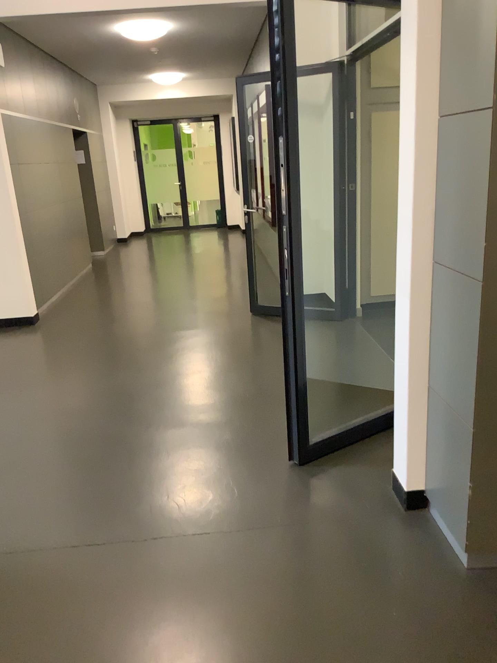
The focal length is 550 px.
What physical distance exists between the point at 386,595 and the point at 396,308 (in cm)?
107

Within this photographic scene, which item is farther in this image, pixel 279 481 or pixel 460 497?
pixel 279 481

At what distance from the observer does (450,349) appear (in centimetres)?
196

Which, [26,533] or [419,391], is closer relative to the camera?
[419,391]

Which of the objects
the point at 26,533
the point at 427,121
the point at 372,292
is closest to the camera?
the point at 427,121

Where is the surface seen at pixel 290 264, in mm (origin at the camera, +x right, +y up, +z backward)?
(192, 271, -2486)

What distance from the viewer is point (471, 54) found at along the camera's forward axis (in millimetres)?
1619

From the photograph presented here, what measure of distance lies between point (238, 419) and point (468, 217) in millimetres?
1995

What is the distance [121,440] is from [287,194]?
1.71m

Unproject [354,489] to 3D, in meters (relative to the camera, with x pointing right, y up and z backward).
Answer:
(0.50, -0.77, -2.57)

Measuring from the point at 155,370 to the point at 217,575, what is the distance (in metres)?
2.30

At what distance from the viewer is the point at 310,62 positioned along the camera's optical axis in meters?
3.12

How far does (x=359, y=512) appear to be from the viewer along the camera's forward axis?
7.86 ft

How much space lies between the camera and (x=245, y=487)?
2.65 meters

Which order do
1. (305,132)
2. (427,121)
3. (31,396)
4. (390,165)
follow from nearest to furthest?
(427,121) < (390,165) < (31,396) < (305,132)

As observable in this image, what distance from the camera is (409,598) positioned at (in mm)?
1929

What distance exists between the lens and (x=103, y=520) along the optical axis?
8.08ft

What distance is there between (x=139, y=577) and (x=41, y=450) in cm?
130

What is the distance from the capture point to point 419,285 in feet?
6.82

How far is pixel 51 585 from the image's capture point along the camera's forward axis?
82.4 inches

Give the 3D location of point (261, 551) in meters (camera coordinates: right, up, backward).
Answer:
(0.06, -0.91, -2.20)

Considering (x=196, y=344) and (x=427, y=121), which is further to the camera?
(x=196, y=344)

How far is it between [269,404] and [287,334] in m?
1.10
